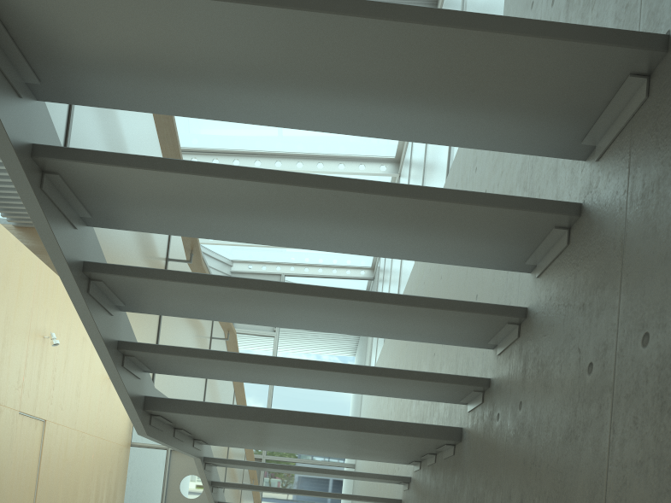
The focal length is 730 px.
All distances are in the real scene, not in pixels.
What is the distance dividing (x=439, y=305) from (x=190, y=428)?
2.02 m

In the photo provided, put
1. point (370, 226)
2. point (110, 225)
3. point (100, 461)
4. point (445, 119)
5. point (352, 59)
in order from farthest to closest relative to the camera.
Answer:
point (100, 461), point (110, 225), point (370, 226), point (445, 119), point (352, 59)

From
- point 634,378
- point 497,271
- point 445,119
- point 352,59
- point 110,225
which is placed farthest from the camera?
point 497,271

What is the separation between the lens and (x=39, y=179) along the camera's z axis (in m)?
2.19

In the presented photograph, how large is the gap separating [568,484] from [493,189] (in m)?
1.90

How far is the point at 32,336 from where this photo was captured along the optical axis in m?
9.87

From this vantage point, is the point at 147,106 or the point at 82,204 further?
the point at 82,204

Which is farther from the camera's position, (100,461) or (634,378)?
(100,461)

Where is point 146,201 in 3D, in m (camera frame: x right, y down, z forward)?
(-0.57, -0.14, 2.33)

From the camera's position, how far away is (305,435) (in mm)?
3726

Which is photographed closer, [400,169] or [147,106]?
[147,106]

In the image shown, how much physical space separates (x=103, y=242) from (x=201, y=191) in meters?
0.77

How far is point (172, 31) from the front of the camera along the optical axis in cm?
184

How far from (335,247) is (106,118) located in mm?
982

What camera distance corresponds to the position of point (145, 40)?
188 centimetres

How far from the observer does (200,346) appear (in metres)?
4.85

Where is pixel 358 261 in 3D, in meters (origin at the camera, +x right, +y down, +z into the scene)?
(0.48, 0.24, 15.74)

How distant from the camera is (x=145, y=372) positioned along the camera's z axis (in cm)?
339

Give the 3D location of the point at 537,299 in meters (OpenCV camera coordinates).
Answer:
(0.66, 0.15, 2.42)

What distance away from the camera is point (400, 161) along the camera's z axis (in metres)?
11.1

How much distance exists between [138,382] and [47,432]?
804cm

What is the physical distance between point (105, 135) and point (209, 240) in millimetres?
12167

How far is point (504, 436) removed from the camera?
2.54m
